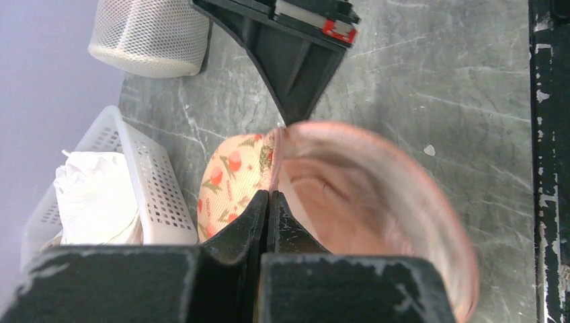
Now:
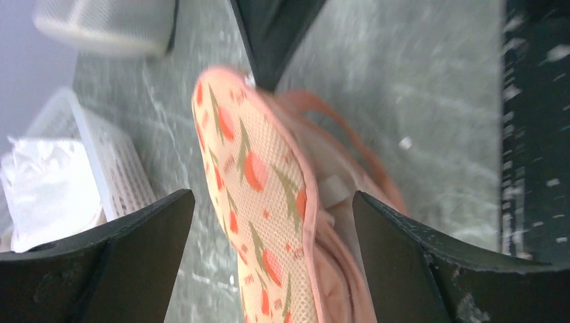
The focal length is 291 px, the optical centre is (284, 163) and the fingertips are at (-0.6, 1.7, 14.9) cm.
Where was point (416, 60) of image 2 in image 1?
[438, 68]
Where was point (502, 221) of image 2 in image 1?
[537, 230]
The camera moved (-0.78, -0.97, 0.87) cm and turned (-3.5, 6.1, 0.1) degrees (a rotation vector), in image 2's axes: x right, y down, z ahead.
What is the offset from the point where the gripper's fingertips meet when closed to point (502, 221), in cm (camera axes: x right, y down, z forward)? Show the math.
Same point in image 1: (537, 230)
Lens distortion: small
Corrected for the turn = (537, 230) rotated by (3.5, -6.1, -0.1) degrees = (485, 207)
Parallax in x = 485 - 502 = -17 px
Pixels from centre = 485 - 284 = 201 px
Depth = (focal length × move right - pixels from centre × move ahead) / parallax = (291 × (-0.78) - 201 × 0.87) / (-17) = (-226.98 - 174.87) / (-17) = -401.85 / (-17) = 23.6 cm
Right of the camera ≈ 18.0 cm
Down from the camera ≈ 4.7 cm
From the fingertips = (right, down, depth) - fingertips = (18.0, 4.7, 23.6) - (-0.6, 1.7, 14.9) = (18.6, 3.0, 8.7) cm
Is that point where the fingertips would close? no
